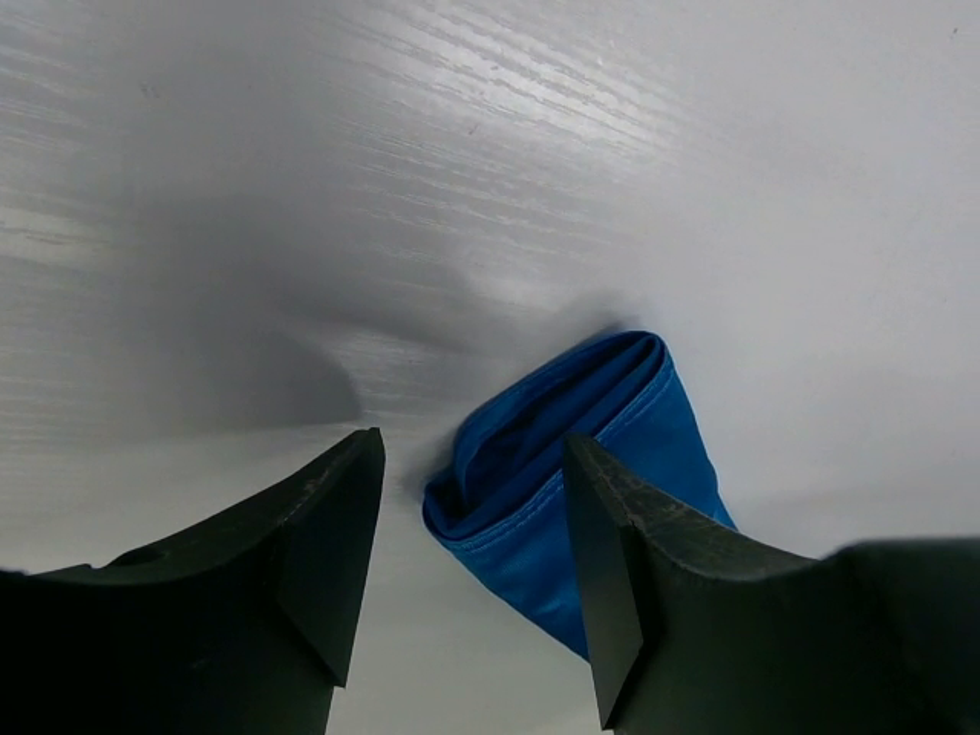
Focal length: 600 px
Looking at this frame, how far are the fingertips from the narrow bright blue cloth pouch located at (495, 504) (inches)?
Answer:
1.0
